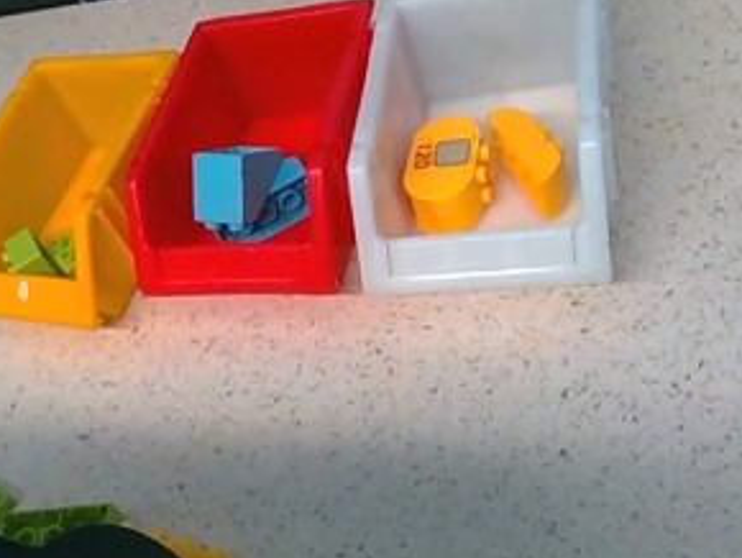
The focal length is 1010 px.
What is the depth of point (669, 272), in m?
0.489
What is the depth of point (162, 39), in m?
0.789
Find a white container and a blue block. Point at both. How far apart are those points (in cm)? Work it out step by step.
White container: at (520, 39), depth ≈ 56.7 cm
Blue block: at (236, 177), depth ≈ 55.1 cm
Difference in the image plane ≈ 18.0 cm
Depth difference = 56.7 - 55.1 = 1.6 cm
Total distance = √(difference in the image plane² + depth difference²) = √(18.0² + 1.6²) = 18.1 cm
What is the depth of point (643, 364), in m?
0.463
